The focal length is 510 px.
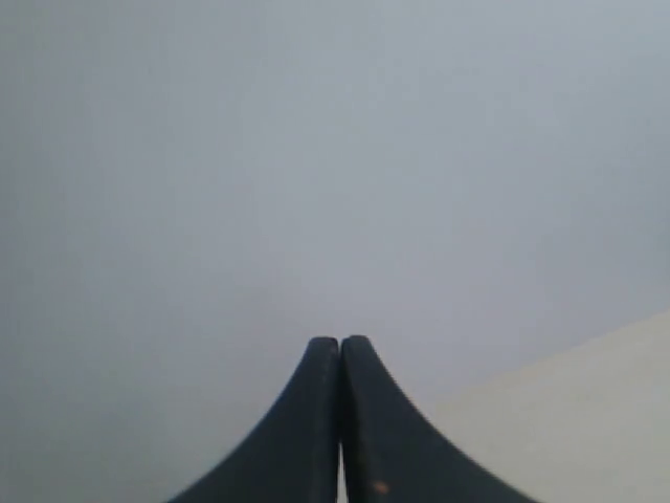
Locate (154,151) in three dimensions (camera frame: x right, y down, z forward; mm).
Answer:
(-217, -97, 628)

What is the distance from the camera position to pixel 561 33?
62.2 centimetres

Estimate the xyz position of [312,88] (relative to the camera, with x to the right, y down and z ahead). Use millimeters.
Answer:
(-25, -172, 623)

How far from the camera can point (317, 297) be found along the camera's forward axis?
669 mm

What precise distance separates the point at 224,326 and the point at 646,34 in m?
0.632

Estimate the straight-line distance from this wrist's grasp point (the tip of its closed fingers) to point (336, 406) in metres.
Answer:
0.024

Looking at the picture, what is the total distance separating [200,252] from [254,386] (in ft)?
0.639

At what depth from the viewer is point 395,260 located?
0.666m

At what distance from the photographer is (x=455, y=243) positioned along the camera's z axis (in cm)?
66.6

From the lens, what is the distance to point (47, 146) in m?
0.622

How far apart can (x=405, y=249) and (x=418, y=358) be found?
15.1 cm

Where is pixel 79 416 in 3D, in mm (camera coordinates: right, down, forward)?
(-335, 244, 687)

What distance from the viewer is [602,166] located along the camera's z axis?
0.654 meters

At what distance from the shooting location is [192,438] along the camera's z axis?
2.294 ft

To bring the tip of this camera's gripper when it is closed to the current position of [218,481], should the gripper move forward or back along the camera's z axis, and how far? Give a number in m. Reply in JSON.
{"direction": "back", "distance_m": 0.055}

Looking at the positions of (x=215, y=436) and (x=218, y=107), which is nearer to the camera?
(x=218, y=107)

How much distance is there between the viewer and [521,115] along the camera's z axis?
2.094 ft

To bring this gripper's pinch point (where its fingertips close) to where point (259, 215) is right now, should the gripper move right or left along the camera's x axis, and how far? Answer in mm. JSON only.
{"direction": "left", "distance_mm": 95}

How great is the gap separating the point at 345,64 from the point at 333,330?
0.336 metres

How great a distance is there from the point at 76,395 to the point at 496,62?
0.678 meters

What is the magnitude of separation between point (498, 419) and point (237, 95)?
0.491 meters

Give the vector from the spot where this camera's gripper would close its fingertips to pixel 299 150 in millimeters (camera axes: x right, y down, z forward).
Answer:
(-43, -134, 515)

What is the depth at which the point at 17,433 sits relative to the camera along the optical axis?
68.6cm
